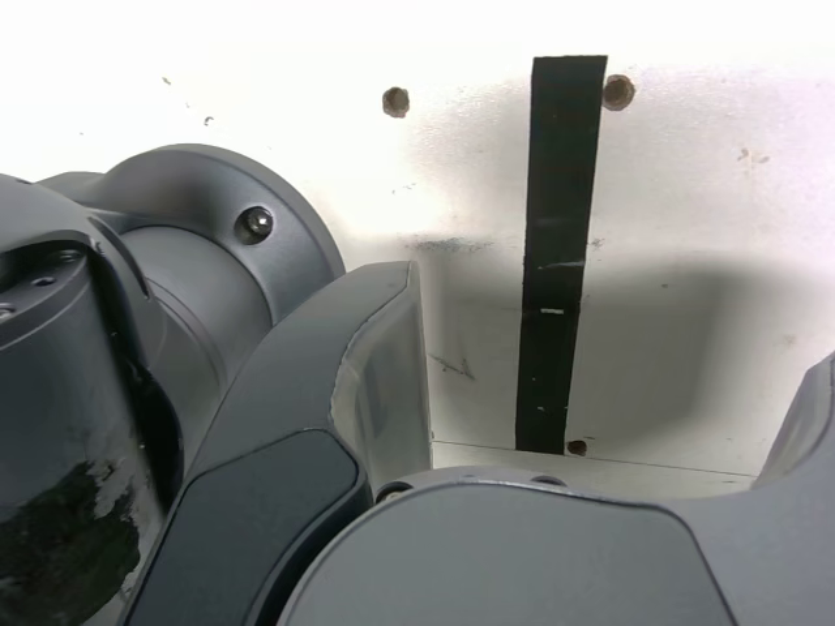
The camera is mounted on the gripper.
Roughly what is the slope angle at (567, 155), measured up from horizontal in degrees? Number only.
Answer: 0
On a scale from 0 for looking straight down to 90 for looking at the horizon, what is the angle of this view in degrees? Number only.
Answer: 32
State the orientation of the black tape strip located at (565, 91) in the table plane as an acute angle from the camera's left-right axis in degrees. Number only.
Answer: 86
